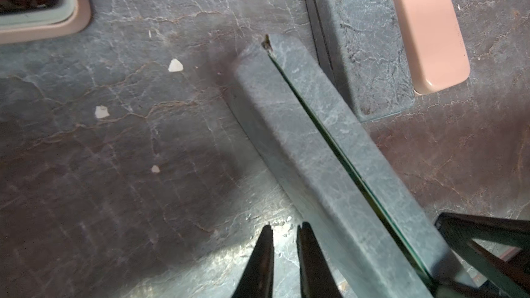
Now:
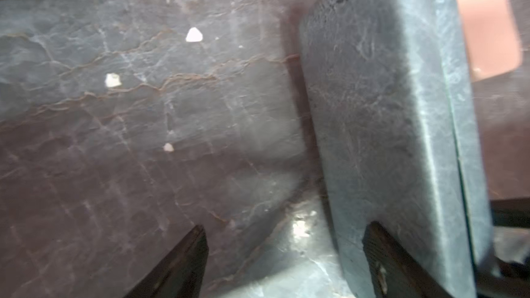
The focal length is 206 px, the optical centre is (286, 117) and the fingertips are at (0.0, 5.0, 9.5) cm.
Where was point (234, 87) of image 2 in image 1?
[214, 111]
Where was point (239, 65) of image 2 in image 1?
[218, 90]
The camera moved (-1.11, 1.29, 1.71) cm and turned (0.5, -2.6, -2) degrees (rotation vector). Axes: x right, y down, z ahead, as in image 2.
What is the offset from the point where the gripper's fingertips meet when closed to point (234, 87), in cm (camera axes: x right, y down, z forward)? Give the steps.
Match in image 1: (214, 111)
Lens distortion: small, but non-square pixels can throw off triangulation
Depth by eye ≈ 12.8 cm
Right of the camera ≈ -3.2 cm
Down from the camera ≈ -1.7 cm
From the fingertips = (right, down, depth) - fingertips = (-3.2, -1.7, 12.8) - (0.0, 5.0, 9.5) = (-3.2, -6.7, 3.3) cm
Between the fingers? no
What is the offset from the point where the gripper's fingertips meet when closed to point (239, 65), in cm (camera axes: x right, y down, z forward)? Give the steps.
Match in image 1: (218, 90)
Lens distortion: small
Corrected for the turn = (218, 90) rotated by (-0.5, 2.6, 2) degrees = (229, 90)
Disparity in y = 90 - 65 = 25 px
Pixels from centre = 90 - 117 = -27 px
Depth = (focal length * move down - pixels from centre * move ahead) / disparity = (206 * 1.29 - (-27) * 1.71) / 25 = (265.74 - (-46.17)) / 25 = 311.91 / 25 = 12.5 cm
Right of the camera ≈ -2.9 cm
Down from the camera ≈ -2.9 cm
From the fingertips = (right, down, depth) - fingertips = (-2.9, -2.9, 12.5) - (0.0, 5.0, 9.5) = (-2.9, -7.9, 3.0) cm
Between the fingers? no
